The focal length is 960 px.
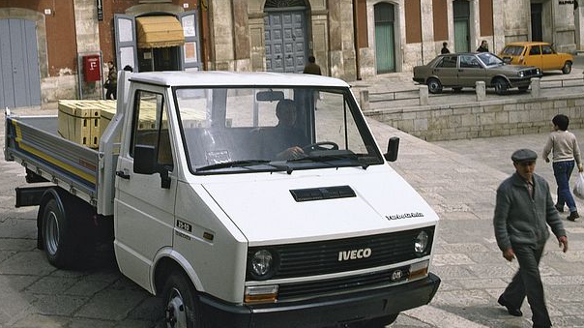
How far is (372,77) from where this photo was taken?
36229mm

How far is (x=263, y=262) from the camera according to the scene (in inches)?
261

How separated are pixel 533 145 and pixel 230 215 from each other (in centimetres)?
2031

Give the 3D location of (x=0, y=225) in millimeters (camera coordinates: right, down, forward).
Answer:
(-3650, 775, 11962)

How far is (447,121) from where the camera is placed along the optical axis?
88.0 feet

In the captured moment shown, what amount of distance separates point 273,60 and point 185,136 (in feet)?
89.1

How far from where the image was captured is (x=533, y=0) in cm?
4058

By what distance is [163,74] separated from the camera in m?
8.05

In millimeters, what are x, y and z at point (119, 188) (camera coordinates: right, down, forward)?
(-1483, 208, 8212)

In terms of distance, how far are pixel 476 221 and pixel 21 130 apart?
6170 millimetres

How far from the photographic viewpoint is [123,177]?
8110 mm

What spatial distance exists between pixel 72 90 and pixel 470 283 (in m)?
21.9

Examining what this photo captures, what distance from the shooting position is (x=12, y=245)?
11.0 metres

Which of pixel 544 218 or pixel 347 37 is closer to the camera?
pixel 544 218

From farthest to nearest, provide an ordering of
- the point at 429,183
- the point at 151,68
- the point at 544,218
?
the point at 151,68, the point at 429,183, the point at 544,218

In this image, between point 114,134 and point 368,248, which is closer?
point 368,248

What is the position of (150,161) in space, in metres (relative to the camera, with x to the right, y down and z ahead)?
(-1.07, -0.02, 7.22)

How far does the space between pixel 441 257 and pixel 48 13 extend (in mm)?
21098

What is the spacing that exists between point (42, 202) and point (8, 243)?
40.6 inches

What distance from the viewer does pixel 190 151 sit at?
733 cm

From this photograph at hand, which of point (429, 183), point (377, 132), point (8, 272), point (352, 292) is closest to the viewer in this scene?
point (352, 292)

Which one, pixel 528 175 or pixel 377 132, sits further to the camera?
pixel 377 132

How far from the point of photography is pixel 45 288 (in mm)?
9349
